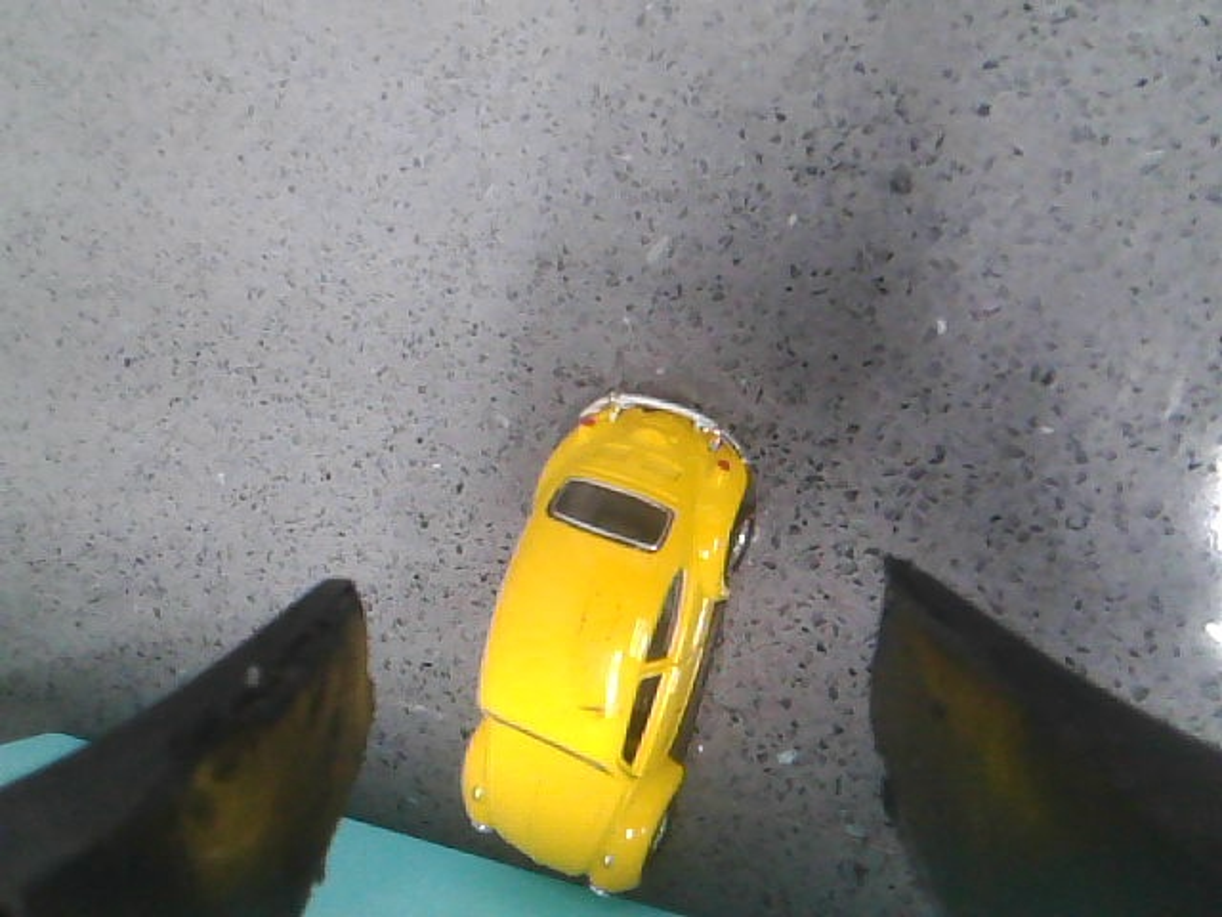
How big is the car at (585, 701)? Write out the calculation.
True size: about 10.4 cm
Edges: (540, 864), (670, 404)
Size in pixels = sqrt((670 - 540)^2 + (864 - 404)^2) = 478 px
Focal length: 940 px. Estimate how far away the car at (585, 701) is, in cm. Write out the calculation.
Depth = focal length * true size / size in pixels = 940 * 10.4 / 478 = 20.5 cm
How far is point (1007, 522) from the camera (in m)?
0.191
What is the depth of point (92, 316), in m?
0.293
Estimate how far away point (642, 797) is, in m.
0.198
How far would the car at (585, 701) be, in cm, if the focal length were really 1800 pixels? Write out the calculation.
Depth = focal length * true size / size in pixels = 1800 * 10.4 / 478 = 39.2 cm
